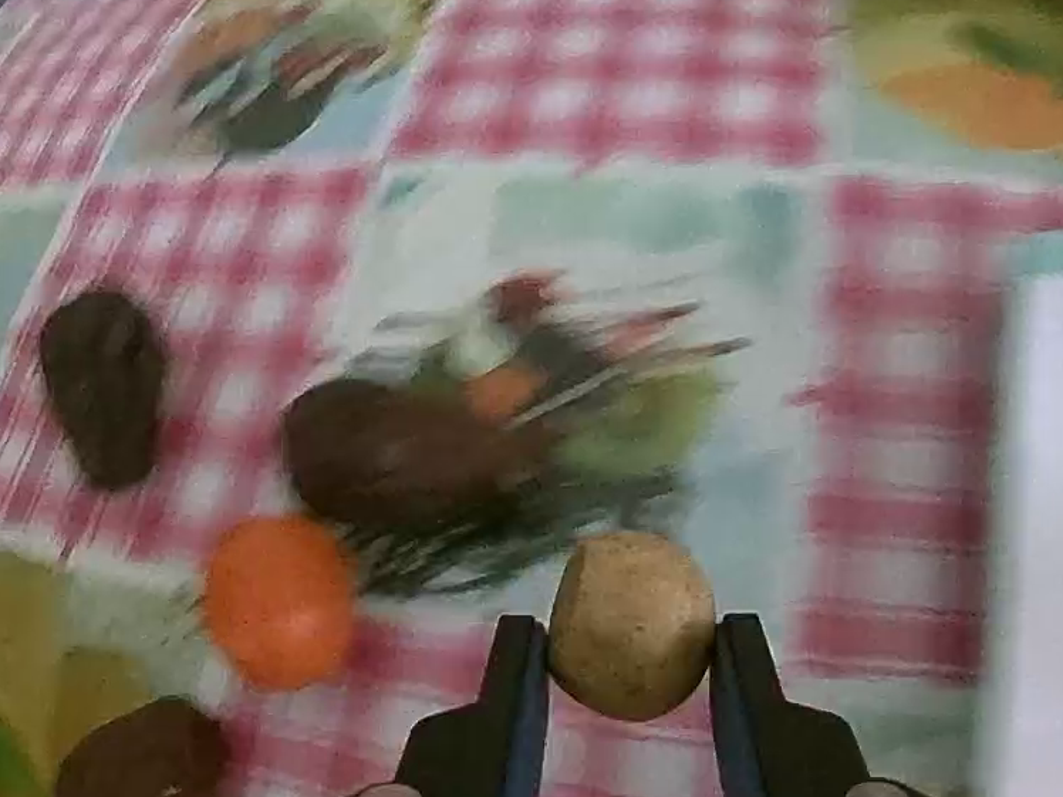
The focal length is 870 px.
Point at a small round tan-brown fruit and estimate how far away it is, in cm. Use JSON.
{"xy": [634, 618], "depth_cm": 11.2}
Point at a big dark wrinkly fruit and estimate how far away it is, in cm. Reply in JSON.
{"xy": [397, 458], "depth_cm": 17.0}
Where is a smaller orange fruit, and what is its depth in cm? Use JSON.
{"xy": [279, 580], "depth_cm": 15.3}
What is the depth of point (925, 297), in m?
0.19
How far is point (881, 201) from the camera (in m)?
0.20
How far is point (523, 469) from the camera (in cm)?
17.8
